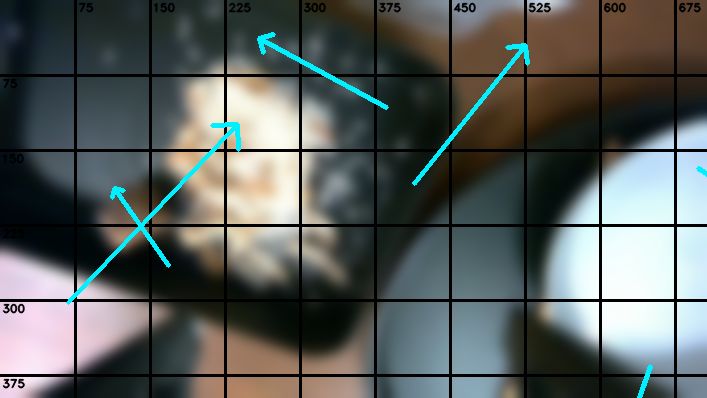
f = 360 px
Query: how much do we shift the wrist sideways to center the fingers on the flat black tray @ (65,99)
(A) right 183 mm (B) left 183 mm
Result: B
